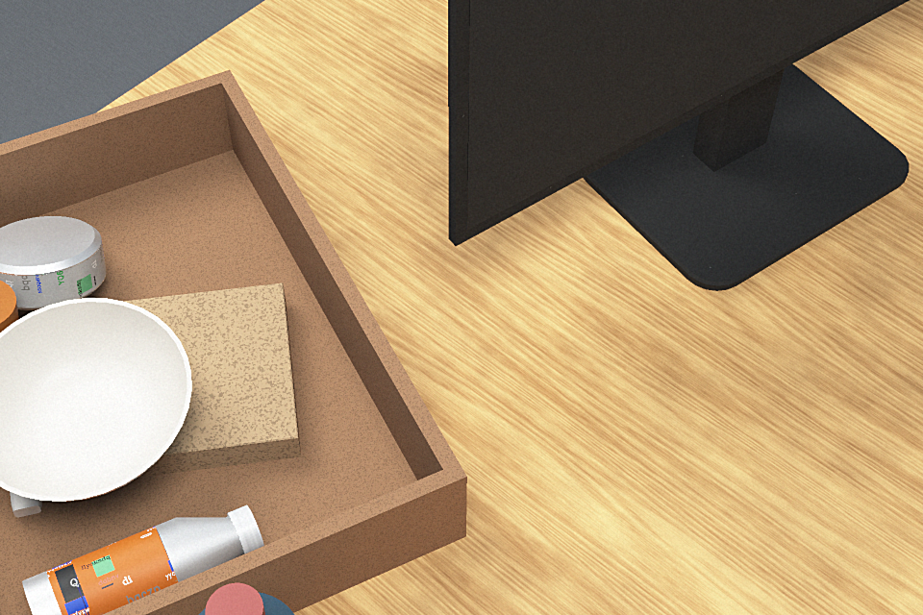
Question: When you look at this photo, can you tell me which of the two, the point at [68, 108] or the bowl at [87, 398], is positioned farther away from the camera that took it? Answer in a sentence.
Answer: That's the point at [68, 108].

Question: When you look at this photo, can you tell me which of the two, the can at [51, 260] or the bottle at [142, 564], is positioned farther away from the camera that took it? Answer in a sentence.
Answer: That's the can.

Question: When you look at this photo, can you tell me which of the two, the monitor at [637, 85] or the point at [732, 166], is positioned farther away from the camera that took it? Answer in a sentence.
Answer: That's the point at [732, 166].

